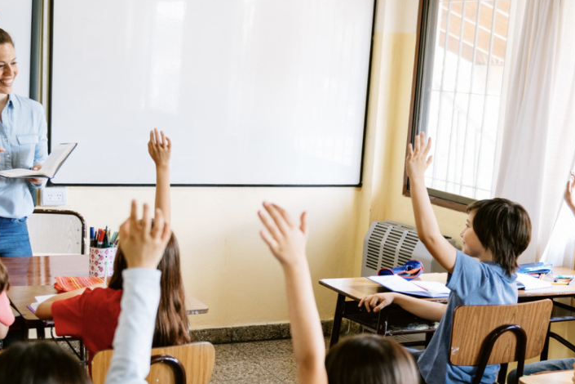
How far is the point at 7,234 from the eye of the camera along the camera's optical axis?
140 inches

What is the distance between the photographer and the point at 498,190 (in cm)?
441

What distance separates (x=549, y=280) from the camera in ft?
12.7

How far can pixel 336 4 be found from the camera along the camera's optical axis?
517 centimetres

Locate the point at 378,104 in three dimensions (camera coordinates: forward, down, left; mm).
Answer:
(5340, -513, -543)

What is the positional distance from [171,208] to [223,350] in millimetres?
848

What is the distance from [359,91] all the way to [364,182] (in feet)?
1.79

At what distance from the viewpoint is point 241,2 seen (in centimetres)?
488

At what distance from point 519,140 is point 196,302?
77.5 inches

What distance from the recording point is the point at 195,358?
229 centimetres

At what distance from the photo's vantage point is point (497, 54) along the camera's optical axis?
485cm

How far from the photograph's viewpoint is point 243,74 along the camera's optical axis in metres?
4.96

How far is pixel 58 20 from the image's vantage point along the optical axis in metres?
4.45

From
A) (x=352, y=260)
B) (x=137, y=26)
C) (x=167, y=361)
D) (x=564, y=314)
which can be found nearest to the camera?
(x=167, y=361)

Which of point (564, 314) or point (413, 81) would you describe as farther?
point (413, 81)

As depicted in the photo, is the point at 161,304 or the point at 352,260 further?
the point at 352,260

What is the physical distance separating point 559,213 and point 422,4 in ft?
5.36

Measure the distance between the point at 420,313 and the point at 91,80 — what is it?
217cm

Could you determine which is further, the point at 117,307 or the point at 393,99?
the point at 393,99

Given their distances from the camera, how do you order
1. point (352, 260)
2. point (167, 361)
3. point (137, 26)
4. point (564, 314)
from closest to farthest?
1. point (167, 361)
2. point (564, 314)
3. point (137, 26)
4. point (352, 260)

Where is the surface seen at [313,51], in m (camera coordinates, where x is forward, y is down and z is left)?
(5.13, -0.79, -0.15)

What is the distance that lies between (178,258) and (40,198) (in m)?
2.33

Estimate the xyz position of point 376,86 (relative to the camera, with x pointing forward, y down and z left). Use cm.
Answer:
(534, -62, -53)
